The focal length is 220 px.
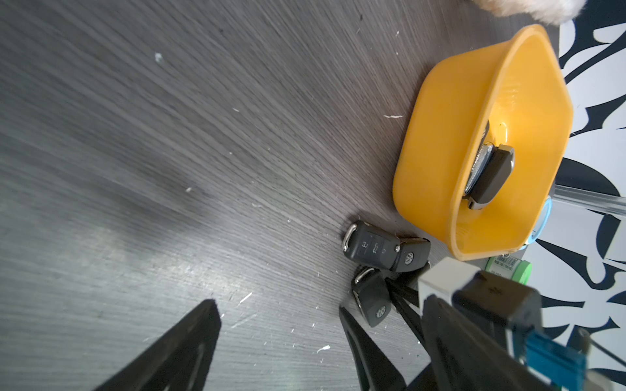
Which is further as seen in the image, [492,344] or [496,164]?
[496,164]

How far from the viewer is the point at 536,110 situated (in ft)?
0.798

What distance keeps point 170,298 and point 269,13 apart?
0.158m

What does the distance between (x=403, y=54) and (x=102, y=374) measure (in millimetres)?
273

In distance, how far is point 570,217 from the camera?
1.969ft

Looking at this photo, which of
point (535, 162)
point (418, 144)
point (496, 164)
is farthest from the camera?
point (535, 162)

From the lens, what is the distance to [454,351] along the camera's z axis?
7.9 cm

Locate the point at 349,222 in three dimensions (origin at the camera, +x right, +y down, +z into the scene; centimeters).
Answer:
(2.8, 2.7, 19.1)

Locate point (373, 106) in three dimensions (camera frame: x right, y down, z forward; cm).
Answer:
(4.4, -6.1, 17.3)

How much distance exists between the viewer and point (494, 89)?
0.134m

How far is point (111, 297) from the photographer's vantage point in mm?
109

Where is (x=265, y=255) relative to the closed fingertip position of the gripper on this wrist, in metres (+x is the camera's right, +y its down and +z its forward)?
(-0.037, -0.007, 0.057)

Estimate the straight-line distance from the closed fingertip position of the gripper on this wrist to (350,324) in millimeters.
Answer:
109

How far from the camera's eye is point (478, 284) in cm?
11.3

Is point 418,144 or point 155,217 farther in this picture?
point 418,144

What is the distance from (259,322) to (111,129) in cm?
14.4

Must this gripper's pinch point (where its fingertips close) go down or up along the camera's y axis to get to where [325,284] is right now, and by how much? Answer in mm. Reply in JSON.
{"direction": "down", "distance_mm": 29}

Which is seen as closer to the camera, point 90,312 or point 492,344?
point 492,344

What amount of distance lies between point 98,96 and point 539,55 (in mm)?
279

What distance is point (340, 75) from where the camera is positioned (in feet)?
0.491

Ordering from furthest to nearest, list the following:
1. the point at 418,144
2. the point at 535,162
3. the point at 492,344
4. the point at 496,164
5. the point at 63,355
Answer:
the point at 535,162 → the point at 496,164 → the point at 418,144 → the point at 63,355 → the point at 492,344

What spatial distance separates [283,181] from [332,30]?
0.311 feet

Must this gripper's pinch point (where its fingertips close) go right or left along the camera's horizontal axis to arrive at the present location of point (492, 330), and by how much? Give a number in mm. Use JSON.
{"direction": "right", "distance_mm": 80}

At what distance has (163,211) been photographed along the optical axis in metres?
0.113

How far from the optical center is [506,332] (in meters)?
0.098

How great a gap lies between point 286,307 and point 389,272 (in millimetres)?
120

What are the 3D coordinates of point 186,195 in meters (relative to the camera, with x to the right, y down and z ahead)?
(-0.070, 0.003, 0.117)
